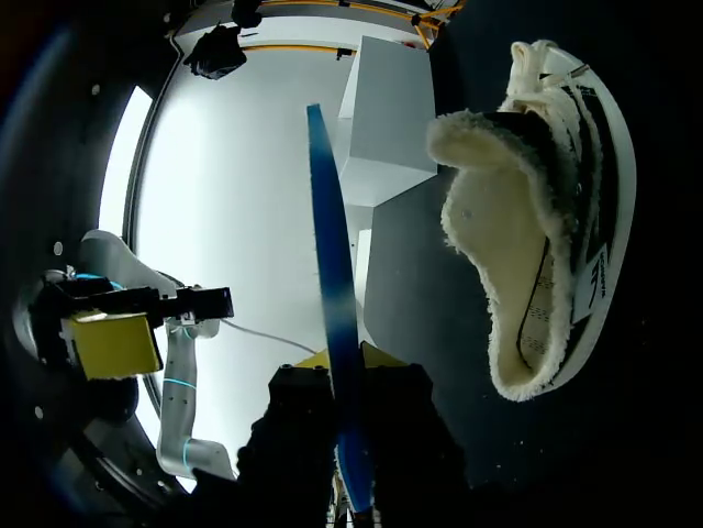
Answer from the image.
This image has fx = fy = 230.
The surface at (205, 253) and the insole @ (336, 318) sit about 64.1 inches from each other.
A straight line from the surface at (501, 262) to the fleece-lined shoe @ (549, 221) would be 3.1 inches long.
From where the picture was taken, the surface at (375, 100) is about 11.8 inches away.
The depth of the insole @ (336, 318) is 2.9 inches.
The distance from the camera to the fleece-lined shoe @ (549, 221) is 2.2 inches.
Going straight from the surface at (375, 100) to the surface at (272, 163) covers 50.4 inches.
